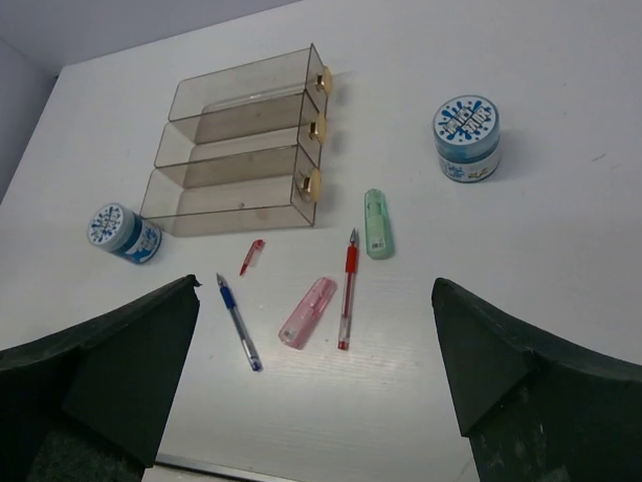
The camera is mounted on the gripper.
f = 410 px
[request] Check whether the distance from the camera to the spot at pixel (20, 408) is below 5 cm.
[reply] no
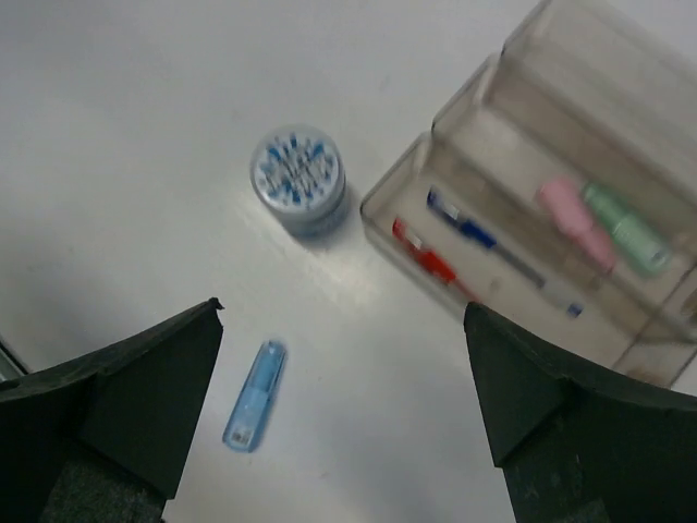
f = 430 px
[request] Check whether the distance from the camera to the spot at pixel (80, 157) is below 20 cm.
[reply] no
